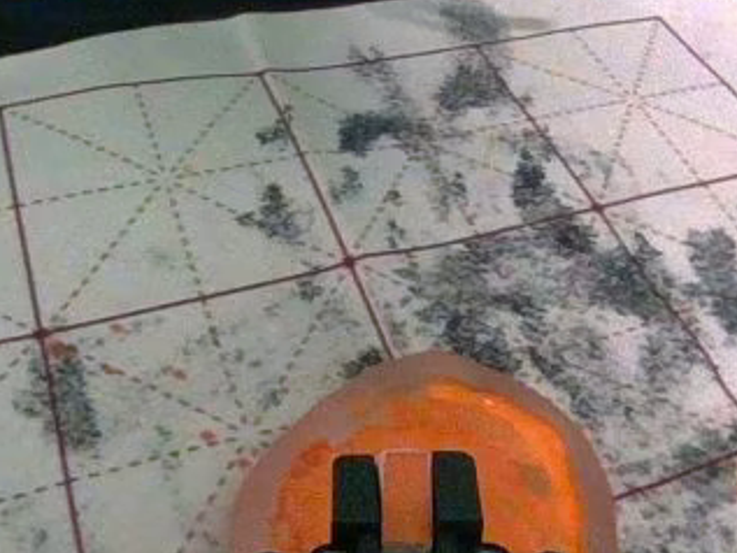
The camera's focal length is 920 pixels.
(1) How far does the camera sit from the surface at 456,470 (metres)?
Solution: Estimated at 0.154 m.
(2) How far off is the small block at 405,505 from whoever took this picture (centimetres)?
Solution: Close to 15.4 cm.
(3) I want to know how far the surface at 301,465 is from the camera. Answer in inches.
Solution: Looks like 9.5 in.
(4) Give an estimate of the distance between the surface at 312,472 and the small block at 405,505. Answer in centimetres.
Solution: I get 9.0 cm.
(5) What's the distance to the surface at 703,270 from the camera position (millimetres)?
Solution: Maybe 324 mm.
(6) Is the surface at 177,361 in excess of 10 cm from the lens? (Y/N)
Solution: Y
